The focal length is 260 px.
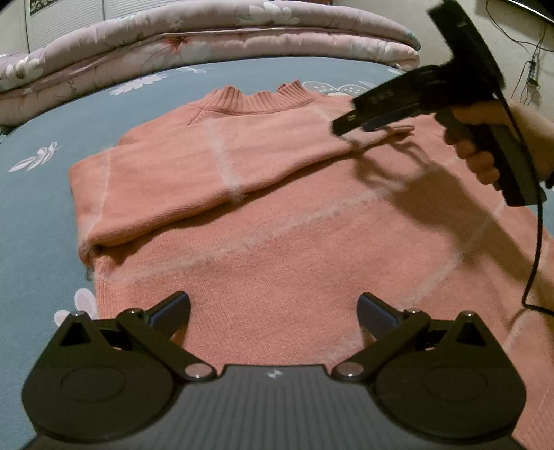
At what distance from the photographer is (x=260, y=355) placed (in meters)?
0.126

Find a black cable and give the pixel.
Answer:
[539,242]

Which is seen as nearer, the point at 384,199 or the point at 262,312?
the point at 262,312

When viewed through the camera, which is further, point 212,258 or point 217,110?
point 217,110

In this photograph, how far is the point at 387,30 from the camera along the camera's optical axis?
2.157 ft

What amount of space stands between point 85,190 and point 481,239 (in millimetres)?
380

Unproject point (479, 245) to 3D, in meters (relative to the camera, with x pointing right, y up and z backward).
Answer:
(0.185, -0.010, -0.182)

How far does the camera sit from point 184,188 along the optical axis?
20.0 cm

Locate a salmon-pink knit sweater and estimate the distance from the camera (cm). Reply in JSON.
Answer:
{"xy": [277, 225], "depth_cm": 18.4}

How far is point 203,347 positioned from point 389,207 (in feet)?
0.577

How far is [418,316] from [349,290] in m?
0.071

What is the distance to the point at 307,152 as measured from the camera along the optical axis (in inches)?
9.23

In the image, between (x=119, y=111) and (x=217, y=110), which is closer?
(x=217, y=110)

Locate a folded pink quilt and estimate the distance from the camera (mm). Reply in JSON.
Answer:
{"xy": [207, 38], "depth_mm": 529}

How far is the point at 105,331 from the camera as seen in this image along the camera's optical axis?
0.250 feet

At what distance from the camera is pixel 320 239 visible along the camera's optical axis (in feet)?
0.586

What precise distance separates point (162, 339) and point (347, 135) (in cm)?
26.2

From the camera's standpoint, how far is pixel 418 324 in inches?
3.07

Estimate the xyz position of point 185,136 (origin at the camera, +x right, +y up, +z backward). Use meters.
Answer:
(-0.094, 0.103, -0.248)

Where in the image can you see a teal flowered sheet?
(34, 207)

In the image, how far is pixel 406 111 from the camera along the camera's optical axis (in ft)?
0.562
